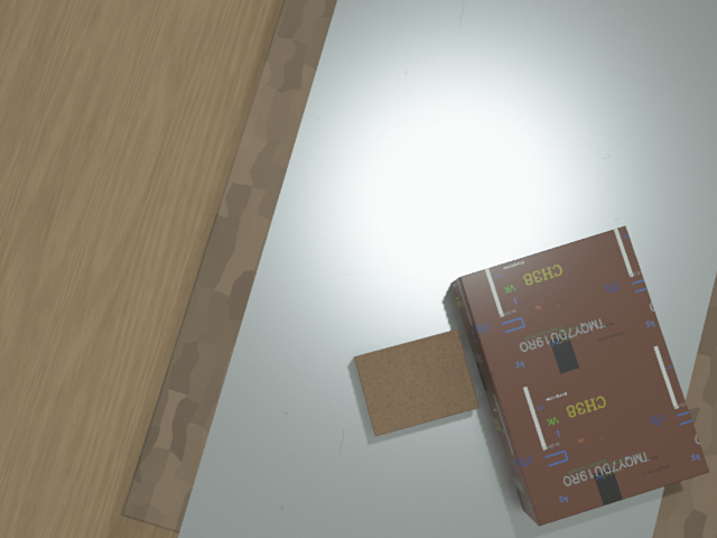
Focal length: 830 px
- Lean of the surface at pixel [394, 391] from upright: 90 deg
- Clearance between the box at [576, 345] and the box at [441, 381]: 0.8 cm
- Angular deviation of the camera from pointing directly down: 6 deg
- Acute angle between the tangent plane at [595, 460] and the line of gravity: 90 deg
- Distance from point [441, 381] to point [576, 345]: 9.6 cm
